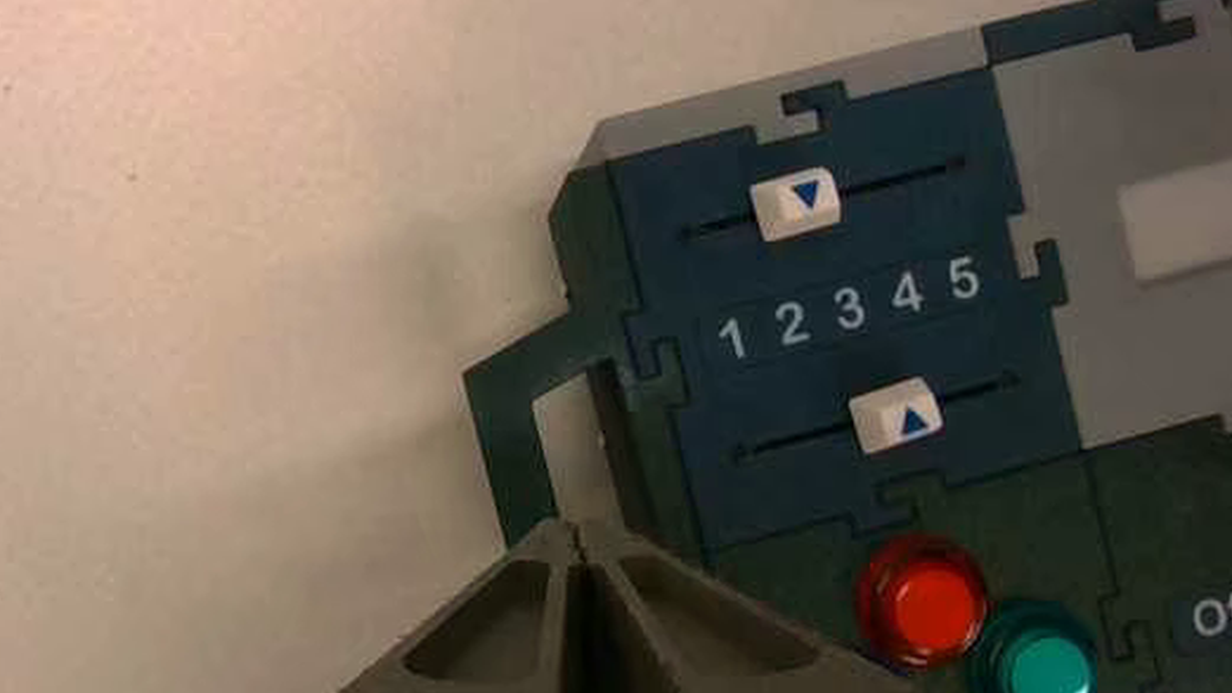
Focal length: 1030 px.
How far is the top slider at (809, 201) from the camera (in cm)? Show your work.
True size: about 2.0 cm
Endpoints: (756, 213), (839, 195)
Size in the image = sqrt((839 - 756)^2 + (213 - 195)^2) = 85 px
Distance = focal length * true size / size in the image = 1030 * 2.0 / 85 = 24.2 cm
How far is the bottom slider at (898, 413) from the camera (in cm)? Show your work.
True size: about 2.0 cm
Endpoints: (855, 428), (938, 400)
Size in the image = sqrt((938 - 855)^2 + (428 - 400)^2) = 88 px
Distance = focal length * true size / size in the image = 1030 * 2.0 / 88 = 23.4 cm
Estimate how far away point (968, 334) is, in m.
0.254
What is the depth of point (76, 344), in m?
0.333
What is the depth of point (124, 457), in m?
0.334
